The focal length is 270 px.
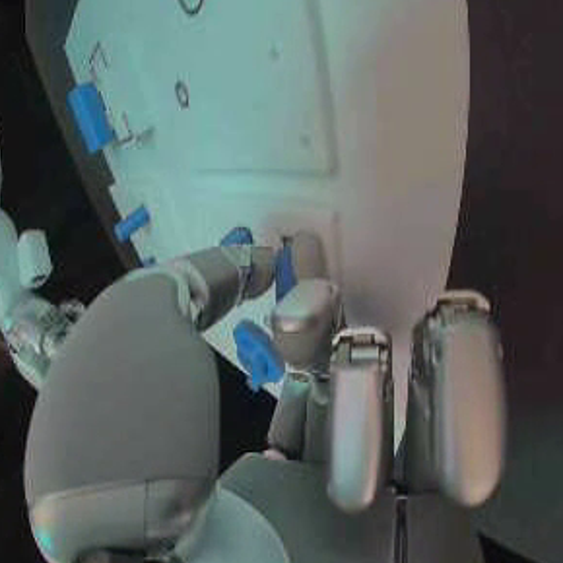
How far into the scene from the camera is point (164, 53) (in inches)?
5.24

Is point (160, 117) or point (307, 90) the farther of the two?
point (160, 117)

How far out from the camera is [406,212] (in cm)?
10.6

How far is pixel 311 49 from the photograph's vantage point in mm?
92

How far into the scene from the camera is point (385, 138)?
9.7 centimetres

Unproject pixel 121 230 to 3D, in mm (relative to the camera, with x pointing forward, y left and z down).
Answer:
(228, 156, -43)

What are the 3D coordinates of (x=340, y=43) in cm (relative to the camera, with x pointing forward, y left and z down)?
(8.7, -2.4, -7.4)

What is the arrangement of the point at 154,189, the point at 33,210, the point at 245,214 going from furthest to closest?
1. the point at 33,210
2. the point at 154,189
3. the point at 245,214

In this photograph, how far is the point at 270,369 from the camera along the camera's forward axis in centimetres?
22.8

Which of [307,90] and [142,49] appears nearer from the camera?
[307,90]

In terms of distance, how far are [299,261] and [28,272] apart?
1.019 feet

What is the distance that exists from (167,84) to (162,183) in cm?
8.4

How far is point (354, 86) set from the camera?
9.3 centimetres

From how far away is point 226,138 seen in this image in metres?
0.140

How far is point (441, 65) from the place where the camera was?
0.071m

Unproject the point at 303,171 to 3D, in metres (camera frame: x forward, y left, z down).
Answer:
(0.125, -0.011, -0.043)

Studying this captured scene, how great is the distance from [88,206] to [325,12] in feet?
2.248

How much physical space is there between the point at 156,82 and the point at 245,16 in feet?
0.302

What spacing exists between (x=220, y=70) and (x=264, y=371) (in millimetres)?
194

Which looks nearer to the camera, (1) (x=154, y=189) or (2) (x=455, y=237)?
(2) (x=455, y=237)

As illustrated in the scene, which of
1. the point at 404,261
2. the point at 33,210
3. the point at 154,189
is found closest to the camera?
the point at 404,261

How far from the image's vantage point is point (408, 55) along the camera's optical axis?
7.6 centimetres

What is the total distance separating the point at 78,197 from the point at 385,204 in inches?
27.34
